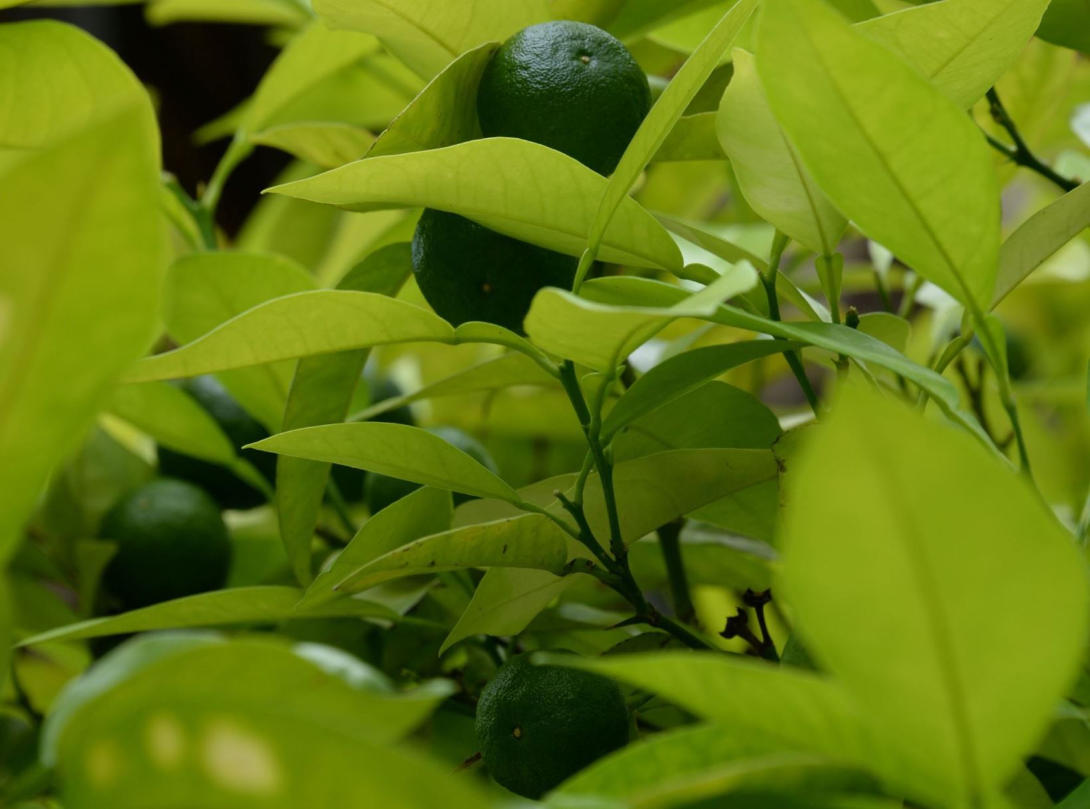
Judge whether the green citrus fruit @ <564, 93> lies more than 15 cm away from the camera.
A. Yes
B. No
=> A. Yes
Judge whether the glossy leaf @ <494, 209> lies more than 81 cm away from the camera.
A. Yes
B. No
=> B. No
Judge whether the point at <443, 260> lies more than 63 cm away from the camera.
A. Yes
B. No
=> B. No
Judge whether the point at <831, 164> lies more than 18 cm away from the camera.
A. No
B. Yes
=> B. Yes
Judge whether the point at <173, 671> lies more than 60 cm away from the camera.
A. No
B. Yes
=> A. No
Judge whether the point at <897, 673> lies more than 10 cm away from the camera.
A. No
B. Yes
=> B. Yes
